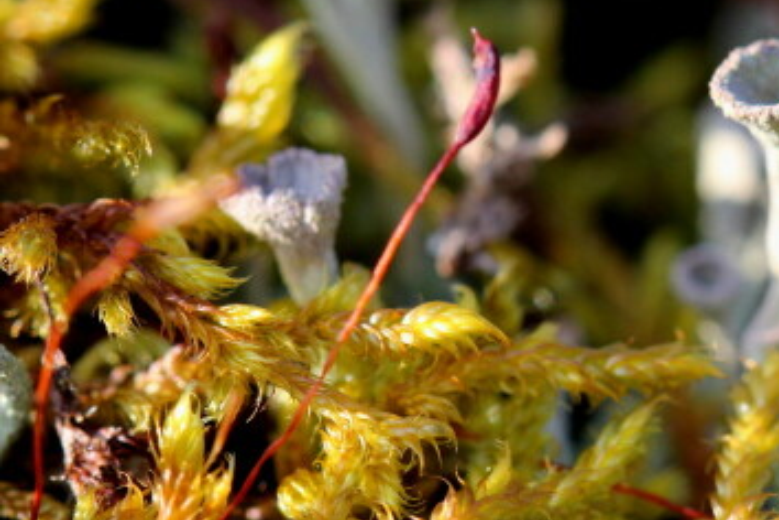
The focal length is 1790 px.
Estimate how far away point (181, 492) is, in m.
0.06
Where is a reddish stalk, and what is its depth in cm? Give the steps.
Location: (395, 241)
Opposite edges: (223, 518), (496, 51)
Apparent span = √((496 - 223)² + (518 - 51)²) = 541 px
Actual span ≈ 1.8 cm
Distance = focal length × actual span / apparent span = 1790 × 1.8 / 541 = 6.0 cm
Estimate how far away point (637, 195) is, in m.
0.09
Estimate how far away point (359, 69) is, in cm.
7.8
